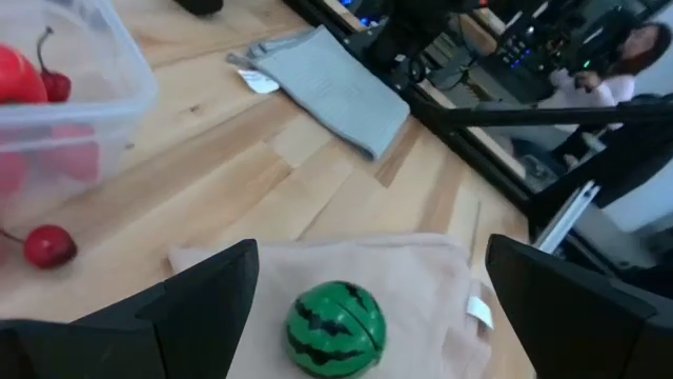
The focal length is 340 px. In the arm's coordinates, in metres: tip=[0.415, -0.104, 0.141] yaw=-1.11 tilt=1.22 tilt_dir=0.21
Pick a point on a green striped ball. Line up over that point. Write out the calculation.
Green striped ball: pixel (334, 322)
Going straight down, the gripper lands at: (216, 373)
Offset right in the picture ≈ 0.043 m
Offset up in the picture ≈ 0.019 m
Picture right, in the arm's axes = (cos(yaw), sin(yaw)) = (cos(-1.11), sin(-1.11)) = (0.445, -0.896)
Picture up, in the arm's axes = (-sin(yaw), cos(yaw)) = (0.896, 0.445)
Move = offset right × picture right + offset up × picture up = 0.043 × (0.445, -0.896) + 0.019 × (0.896, 0.445) = (0.036, -0.030) m
Target = tip + move = (0.415, -0.104) + (0.036, -0.030) = (0.451, -0.134) m
Length of the move = √(0.036² + (-0.030)²) = 0.047 m
Already lined up (within 0.02 m)? 0.047 ≥ 0.02, so no
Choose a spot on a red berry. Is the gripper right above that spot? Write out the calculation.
Red berry: pixel (49, 247)
Going straight down, the gripper lands at: (216, 373)
Offset right in the picture ≈ -0.101 m
Offset up in the picture ≈ 0.035 m
Picture right, in the arm's axes = (cos(yaw), sin(yaw)) = (cos(-1.11), sin(-1.11)) = (0.445, -0.896)
Picture up, in the arm's axes = (-sin(yaw), cos(yaw)) = (0.896, 0.445)
Move = offset right × picture right + offset up × picture up = -0.101 × (0.445, -0.896) + 0.035 × (0.896, 0.445) = (-0.014, 0.106) m
Target = tip + move = (0.415, -0.104) + (-0.014, 0.106) = (0.401, 0.002) m
Length of the move = √((-0.014)² + 0.106²) = 0.107 m
Lined up (within 0.02 m)? 0.107 ≥ 0.02, so no
